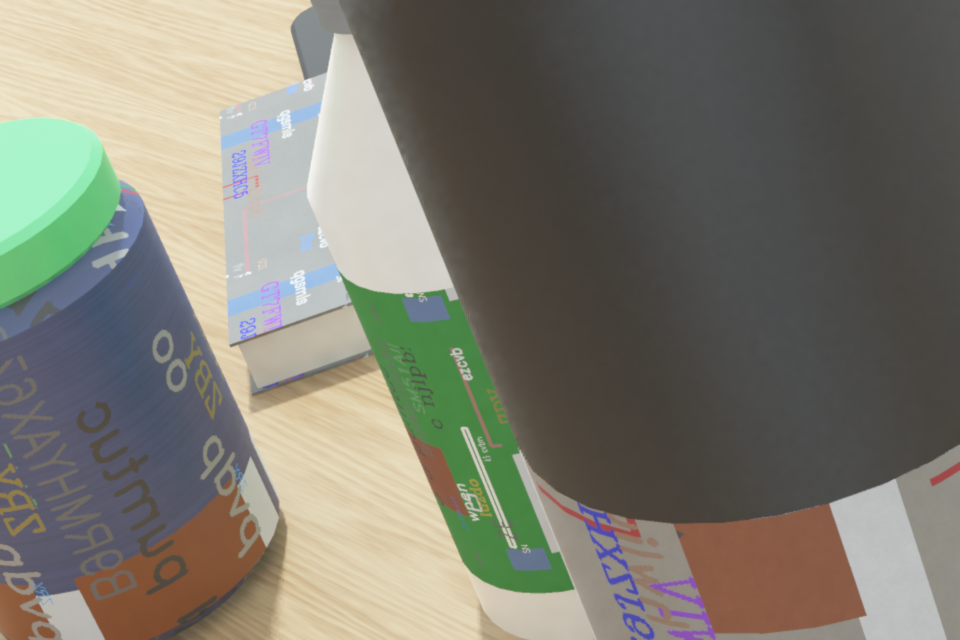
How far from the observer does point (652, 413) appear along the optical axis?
1.250 feet

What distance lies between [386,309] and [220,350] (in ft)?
0.698

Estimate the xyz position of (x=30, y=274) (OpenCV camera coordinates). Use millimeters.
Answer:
(-102, -10, 636)

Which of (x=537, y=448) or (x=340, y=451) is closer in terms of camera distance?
(x=537, y=448)

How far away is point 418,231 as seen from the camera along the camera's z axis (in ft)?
1.894

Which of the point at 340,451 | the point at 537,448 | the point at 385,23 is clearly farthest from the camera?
the point at 340,451

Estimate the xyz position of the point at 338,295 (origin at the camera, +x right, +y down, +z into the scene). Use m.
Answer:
(-0.039, -0.007, 0.766)

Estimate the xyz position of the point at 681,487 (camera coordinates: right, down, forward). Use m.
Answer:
(0.028, 0.023, 0.387)

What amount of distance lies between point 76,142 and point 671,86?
33.5 centimetres

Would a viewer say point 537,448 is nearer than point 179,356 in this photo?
Yes

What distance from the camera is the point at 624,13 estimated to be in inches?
13.64

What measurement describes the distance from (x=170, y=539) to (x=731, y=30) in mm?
353

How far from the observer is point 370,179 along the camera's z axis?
0.580 meters

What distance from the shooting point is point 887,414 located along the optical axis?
37.9 centimetres

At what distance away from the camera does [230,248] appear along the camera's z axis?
31.90 inches

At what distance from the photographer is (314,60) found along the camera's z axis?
3.028 feet

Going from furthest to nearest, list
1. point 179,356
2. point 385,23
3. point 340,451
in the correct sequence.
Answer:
point 340,451, point 179,356, point 385,23

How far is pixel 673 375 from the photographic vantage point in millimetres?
376

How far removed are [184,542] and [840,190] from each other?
0.342 m

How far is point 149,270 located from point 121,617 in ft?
0.281

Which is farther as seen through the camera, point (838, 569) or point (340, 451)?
point (340, 451)

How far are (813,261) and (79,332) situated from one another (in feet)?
1.016

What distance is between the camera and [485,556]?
0.631 meters
